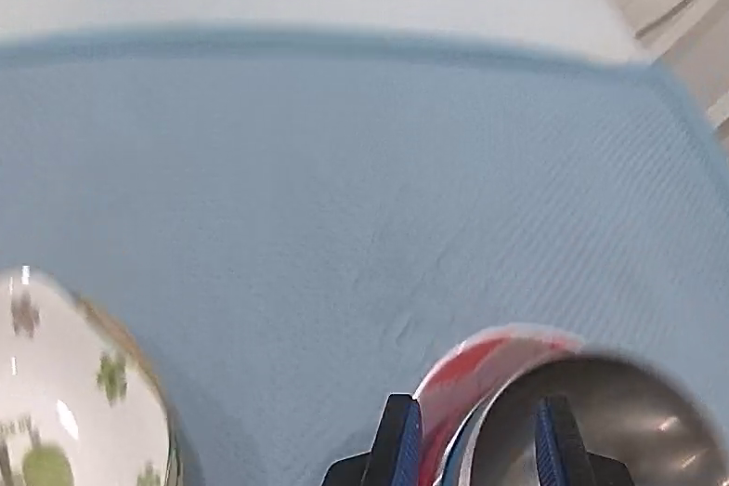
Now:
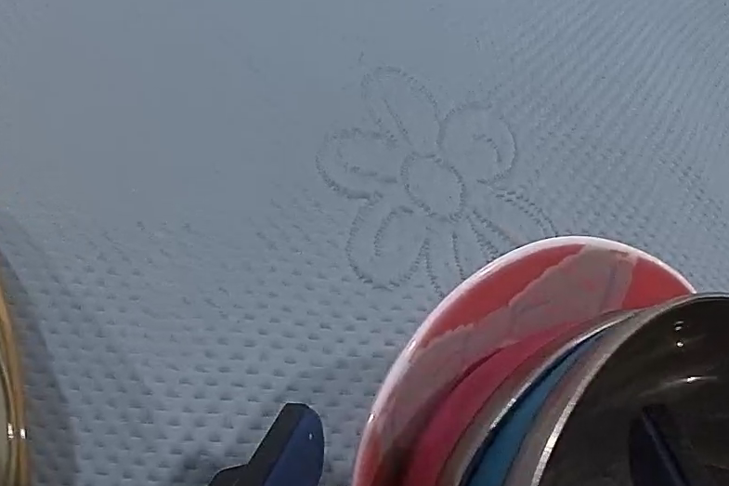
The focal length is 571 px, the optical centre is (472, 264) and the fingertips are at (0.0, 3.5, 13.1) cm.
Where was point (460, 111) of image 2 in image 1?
[451, 246]
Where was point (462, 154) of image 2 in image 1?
[455, 277]
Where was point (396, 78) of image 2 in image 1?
[400, 227]
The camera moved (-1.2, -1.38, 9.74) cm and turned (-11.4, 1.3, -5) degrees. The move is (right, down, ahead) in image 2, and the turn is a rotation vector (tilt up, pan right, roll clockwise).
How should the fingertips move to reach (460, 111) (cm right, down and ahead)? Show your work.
In image 1: (451, 246)
Lens distortion: too large to triangulate
Depth: about 22.9 cm
Right of the camera: about -0.5 cm
Down from the camera: about -6.3 cm
From the fingertips = (right, down, depth) - fingertips = (-0.5, -6.3, 22.9) - (0.0, 3.5, 13.1) = (-0.5, -9.8, 9.8) cm
Between the fingers? no
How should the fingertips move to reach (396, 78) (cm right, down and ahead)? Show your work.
In image 1: (400, 227)
Lens distortion: too large to triangulate
Depth: about 22.4 cm
Right of the camera: about -3.1 cm
Down from the camera: about -7.6 cm
From the fingertips = (right, down, depth) - fingertips = (-3.1, -7.6, 22.4) - (0.0, 3.5, 13.1) = (-3.1, -11.1, 9.3) cm
Between the fingers? no
